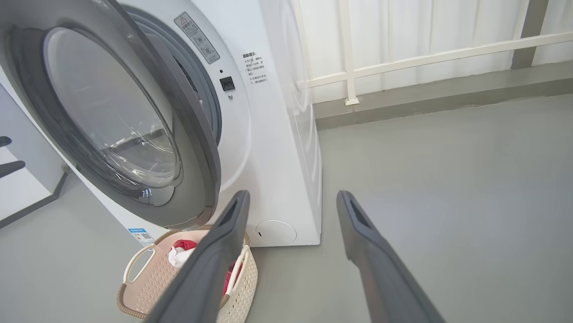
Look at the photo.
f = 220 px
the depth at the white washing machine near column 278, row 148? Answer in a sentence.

Along the camera's viewing axis, the white washing machine near column 278, row 148 is 0.41 metres out.

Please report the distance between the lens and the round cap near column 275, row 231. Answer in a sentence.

In camera coordinates, the round cap near column 275, row 231 has a depth of 0.55 metres.

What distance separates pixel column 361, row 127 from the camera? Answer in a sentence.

The camera sees pixel column 361, row 127 at a depth of 1.07 metres.

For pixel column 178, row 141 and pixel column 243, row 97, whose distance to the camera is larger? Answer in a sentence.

Of pixel column 178, row 141 and pixel column 243, row 97, the more distant from the viewpoint is pixel column 243, row 97.

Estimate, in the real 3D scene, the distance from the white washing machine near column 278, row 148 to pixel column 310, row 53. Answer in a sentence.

The white washing machine near column 278, row 148 and pixel column 310, row 53 sit about 0.83 metres from each other.

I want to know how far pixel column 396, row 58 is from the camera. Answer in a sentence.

Pixel column 396, row 58 has a depth from the camera of 1.06 metres.

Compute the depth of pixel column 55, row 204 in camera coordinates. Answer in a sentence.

Measured from the camera, pixel column 55, row 204 is 1.24 metres away.

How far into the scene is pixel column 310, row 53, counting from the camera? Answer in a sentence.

In camera coordinates, pixel column 310, row 53 has a depth of 1.06 metres.

